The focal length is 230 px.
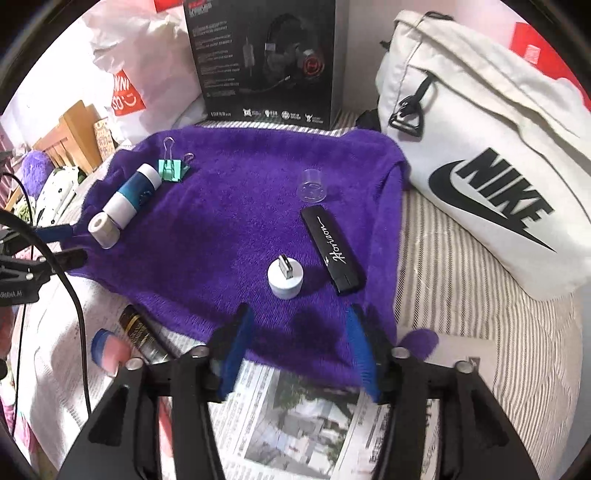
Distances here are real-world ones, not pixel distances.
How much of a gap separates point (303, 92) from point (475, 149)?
0.220m

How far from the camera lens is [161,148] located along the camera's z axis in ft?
0.835

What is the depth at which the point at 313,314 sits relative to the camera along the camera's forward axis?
0.154 m

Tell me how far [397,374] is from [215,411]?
127mm

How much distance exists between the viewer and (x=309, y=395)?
0.128 metres

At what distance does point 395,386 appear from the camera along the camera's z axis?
0.209ft

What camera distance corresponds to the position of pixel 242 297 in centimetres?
16.2

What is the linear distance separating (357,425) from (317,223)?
15.5 cm

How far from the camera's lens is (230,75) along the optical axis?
0.241 metres

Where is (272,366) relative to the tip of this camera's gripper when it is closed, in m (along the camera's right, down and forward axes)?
(-0.020, 0.040, 0.007)

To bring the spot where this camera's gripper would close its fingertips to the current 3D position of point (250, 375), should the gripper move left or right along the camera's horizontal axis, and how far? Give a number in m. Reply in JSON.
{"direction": "left", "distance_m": 0.035}

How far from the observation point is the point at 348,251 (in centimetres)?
17.5

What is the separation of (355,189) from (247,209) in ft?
0.346

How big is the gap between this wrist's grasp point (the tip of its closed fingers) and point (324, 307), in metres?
0.031

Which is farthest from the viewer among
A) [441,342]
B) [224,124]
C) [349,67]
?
[224,124]

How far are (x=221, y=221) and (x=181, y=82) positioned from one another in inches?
10.36

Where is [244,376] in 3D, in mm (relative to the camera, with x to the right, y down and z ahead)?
(-38, 86, 135)

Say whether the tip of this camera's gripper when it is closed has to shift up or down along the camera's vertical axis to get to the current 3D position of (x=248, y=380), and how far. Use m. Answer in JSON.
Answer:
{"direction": "down", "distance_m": 0.051}

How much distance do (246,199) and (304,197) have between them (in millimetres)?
55

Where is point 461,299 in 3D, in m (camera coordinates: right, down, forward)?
(0.139, 0.041, 0.158)

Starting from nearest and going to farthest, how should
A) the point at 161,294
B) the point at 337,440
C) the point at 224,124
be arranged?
the point at 337,440 → the point at 161,294 → the point at 224,124

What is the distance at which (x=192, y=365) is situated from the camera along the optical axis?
0.067 meters

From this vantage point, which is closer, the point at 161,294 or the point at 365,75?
the point at 161,294

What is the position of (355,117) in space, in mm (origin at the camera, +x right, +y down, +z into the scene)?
(88, -218, 317)

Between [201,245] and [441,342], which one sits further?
[201,245]

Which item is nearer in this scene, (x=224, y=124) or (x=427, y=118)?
(x=427, y=118)

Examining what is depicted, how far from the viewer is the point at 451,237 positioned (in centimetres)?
19.0
